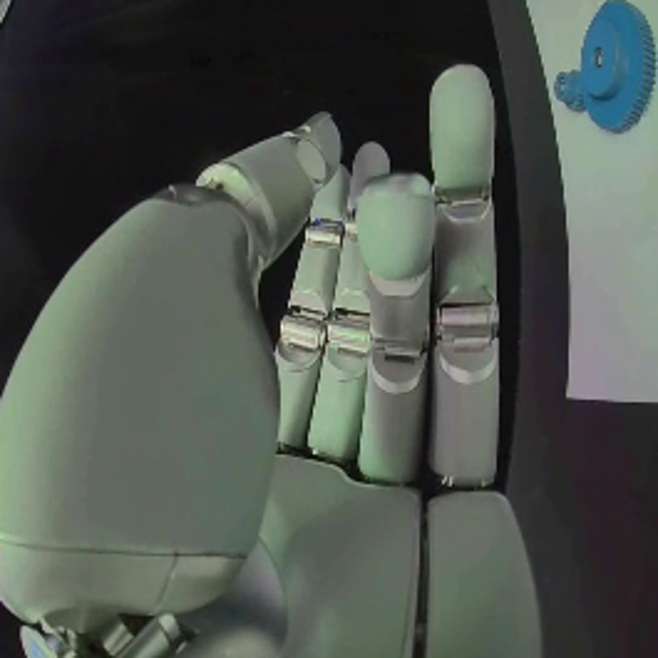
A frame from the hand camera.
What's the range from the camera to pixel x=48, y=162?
The distance from the camera to pixel x=48, y=162 comes out to 592mm.
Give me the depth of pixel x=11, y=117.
Seen from the camera, pixel x=11, y=117 lies at a depth of 603mm.
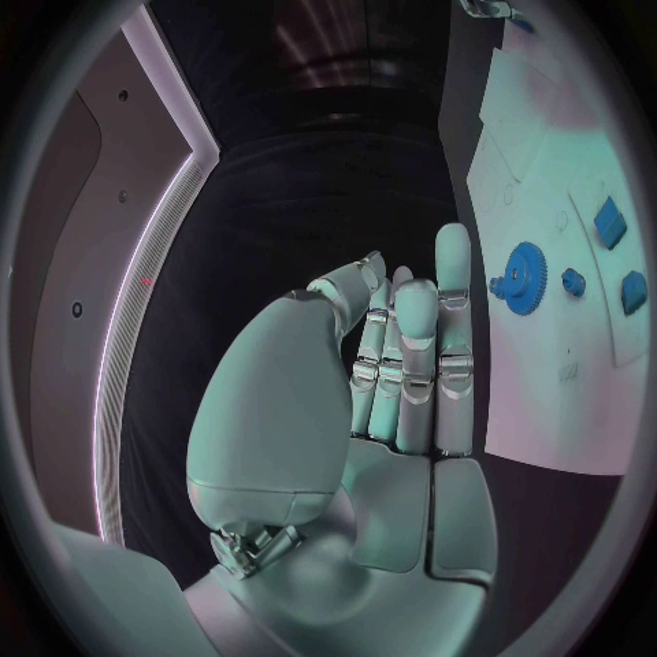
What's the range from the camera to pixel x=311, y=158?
The distance from the camera to pixel x=311, y=158 comes out to 862mm.
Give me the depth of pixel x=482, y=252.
Seen from the camera, pixel x=482, y=252 lies at a depth of 209mm.
